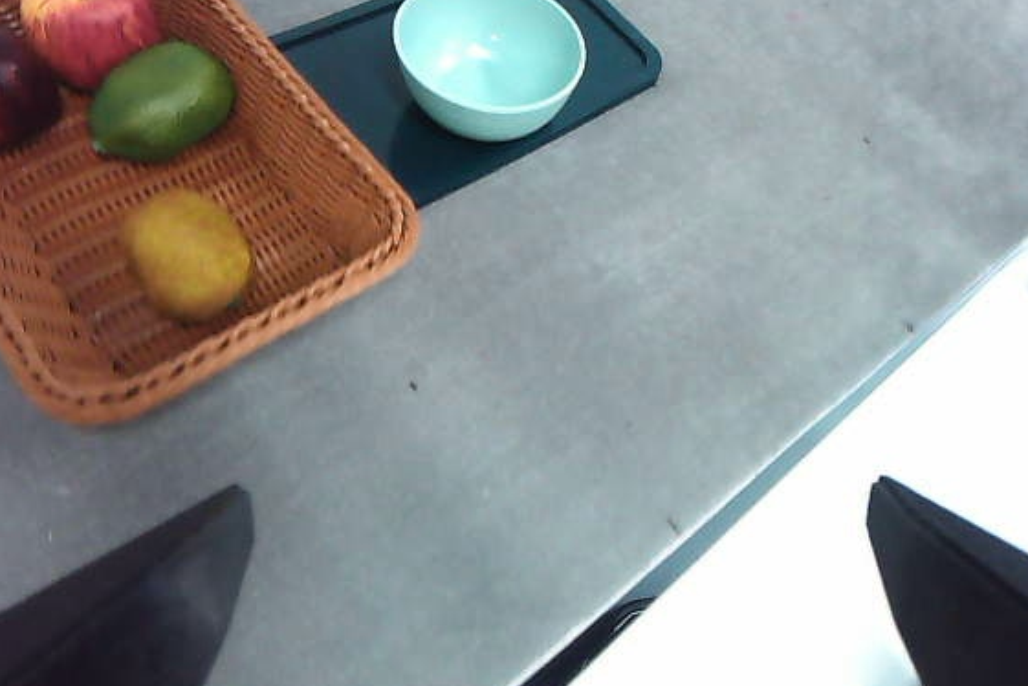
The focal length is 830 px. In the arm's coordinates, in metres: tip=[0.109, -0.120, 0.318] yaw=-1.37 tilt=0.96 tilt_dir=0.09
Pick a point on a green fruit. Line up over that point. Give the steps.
Green fruit: pixel (164, 99)
Where the gripper would land: below the image
Error right in the image ≈ -0.184 m
Error up in the image ≈ 0.297 m
Image right, in the arm's axes = (cos(yaw), sin(yaw)) = (cos(-1.37), sin(-1.37)) = (0.199, -0.980)
Image up, in the arm's axes = (-sin(yaw), cos(yaw)) = (0.980, 0.199)
Move = error right * image right + error up * image up = -0.184 * (0.199, -0.980) + 0.297 * (0.980, 0.199) = (0.254, 0.239) m
Goal = tip + move = (0.109, -0.120) + (0.254, 0.239) = (0.363, 0.119) m
Distance to move = sqrt(0.254^2 + 0.239^2) = 0.349 m
Lined up to begin with (within 0.02 m)? 0.349 >= 0.02, so no
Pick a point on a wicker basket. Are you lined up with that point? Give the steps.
Wicker basket: pixel (332, 211)
Where the gripper would land: below the image
Error right in the image ≈ -0.092 m
Error up in the image ≈ 0.259 m
Image right, in the arm's axes = (cos(yaw), sin(yaw)) = (cos(-1.37), sin(-1.37)) = (0.199, -0.980)
Image up, in the arm's axes = (-sin(yaw), cos(yaw)) = (0.980, 0.199)
Move = error right * image right + error up * image up = -0.092 * (0.199, -0.980) + 0.259 * (0.980, 0.199) = (0.236, 0.142) m
Goal = tip + move = (0.109, -0.120) + (0.236, 0.142) = (0.345, 0.022) m
Distance to move = sqrt(0.236^2 + 0.142^2) = 0.275 m
Lined up (within 0.02 m)? 0.275 >= 0.02, so no
